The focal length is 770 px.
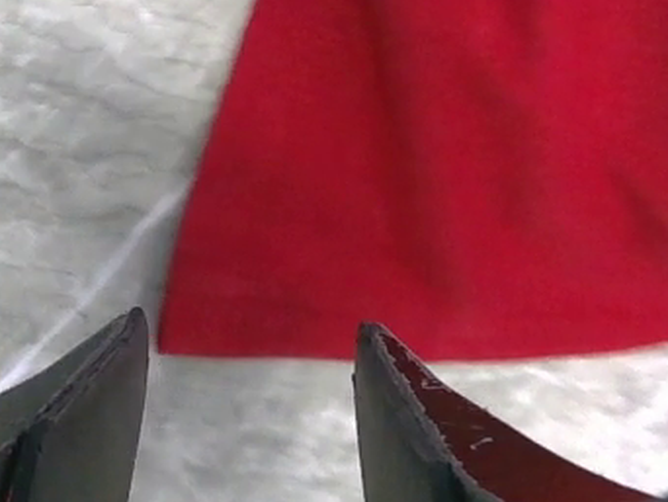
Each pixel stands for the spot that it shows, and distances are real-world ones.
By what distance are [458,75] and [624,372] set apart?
0.132 m

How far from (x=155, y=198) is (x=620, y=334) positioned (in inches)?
6.20

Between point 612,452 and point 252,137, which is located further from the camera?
point 612,452

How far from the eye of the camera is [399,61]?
0.184 metres

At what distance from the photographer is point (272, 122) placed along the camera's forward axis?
0.596 ft

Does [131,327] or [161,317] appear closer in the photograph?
[131,327]

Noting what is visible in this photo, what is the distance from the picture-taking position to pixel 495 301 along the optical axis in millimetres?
219

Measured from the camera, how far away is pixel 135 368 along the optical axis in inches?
5.30

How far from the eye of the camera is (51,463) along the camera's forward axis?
0.087m

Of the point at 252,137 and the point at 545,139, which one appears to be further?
the point at 545,139

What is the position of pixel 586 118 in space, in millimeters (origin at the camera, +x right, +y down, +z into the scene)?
(66, -35, 204)

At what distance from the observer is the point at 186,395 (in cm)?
19.5

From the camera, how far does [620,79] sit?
202mm

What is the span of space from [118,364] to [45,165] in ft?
0.211

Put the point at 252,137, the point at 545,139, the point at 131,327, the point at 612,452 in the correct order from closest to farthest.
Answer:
the point at 131,327, the point at 252,137, the point at 545,139, the point at 612,452

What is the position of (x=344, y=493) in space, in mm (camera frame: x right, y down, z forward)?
(3, 72, 228)

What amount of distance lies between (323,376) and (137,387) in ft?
0.269

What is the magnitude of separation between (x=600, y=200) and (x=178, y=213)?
116 millimetres

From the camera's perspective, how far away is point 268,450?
0.211 meters

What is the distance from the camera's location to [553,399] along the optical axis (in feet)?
0.835

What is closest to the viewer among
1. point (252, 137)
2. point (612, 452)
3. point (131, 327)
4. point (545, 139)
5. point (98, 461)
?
point (98, 461)

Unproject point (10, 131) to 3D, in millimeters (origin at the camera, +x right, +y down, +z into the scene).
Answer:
(-69, -25, 158)

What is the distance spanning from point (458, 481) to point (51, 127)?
123 mm
